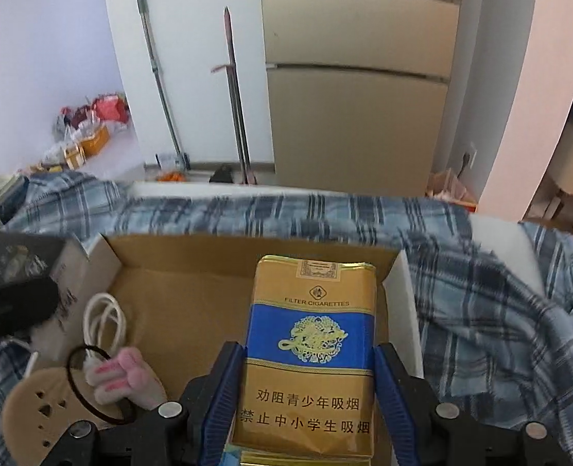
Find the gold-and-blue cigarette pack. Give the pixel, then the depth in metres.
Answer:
(314, 357), 0.111 metres

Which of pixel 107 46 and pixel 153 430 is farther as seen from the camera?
pixel 107 46

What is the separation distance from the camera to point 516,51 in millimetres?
694

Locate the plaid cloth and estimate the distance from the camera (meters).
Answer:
(486, 295), 0.199 meters

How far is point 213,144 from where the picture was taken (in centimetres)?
163.4

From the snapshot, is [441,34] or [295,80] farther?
[295,80]

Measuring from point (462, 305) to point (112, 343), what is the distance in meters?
0.259

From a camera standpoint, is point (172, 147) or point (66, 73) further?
point (66, 73)

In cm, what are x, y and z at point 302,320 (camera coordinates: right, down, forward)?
(0.6, 3.5, 12.3)

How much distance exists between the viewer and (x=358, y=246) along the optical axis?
0.700 feet

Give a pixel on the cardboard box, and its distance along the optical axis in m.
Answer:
[249,254], 0.229 m

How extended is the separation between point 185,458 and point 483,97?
136.7 centimetres

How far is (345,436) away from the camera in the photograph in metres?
0.091

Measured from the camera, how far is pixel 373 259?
0.710ft

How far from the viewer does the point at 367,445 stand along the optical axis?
8.9 cm

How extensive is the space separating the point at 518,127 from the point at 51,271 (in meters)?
1.181

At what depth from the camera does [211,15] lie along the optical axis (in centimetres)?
113.8

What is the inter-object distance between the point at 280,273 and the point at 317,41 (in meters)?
0.816

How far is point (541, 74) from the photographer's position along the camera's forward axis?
65.7 centimetres

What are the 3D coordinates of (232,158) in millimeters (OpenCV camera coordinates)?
(-291, -404, 1673)
